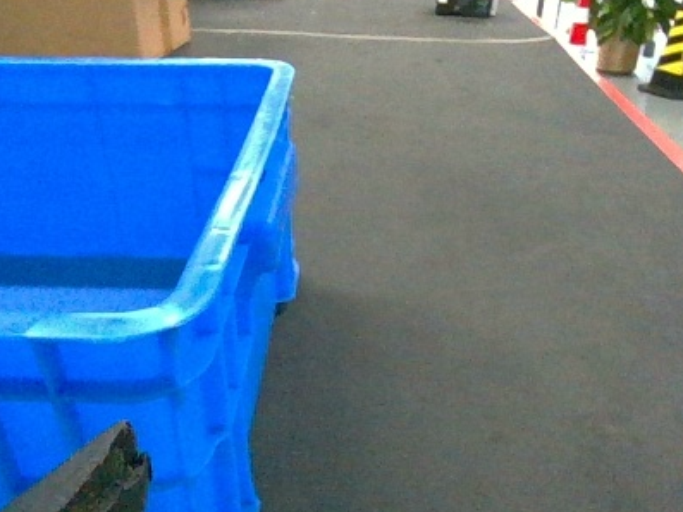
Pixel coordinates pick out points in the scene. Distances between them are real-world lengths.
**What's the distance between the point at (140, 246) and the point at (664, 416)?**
0.399m

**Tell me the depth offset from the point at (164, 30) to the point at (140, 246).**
-0.688m

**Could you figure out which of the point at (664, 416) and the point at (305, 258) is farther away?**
the point at (305, 258)

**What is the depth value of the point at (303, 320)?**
0.514m

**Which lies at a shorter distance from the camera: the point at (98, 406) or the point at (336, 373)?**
the point at (98, 406)

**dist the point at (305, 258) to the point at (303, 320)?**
0.100m

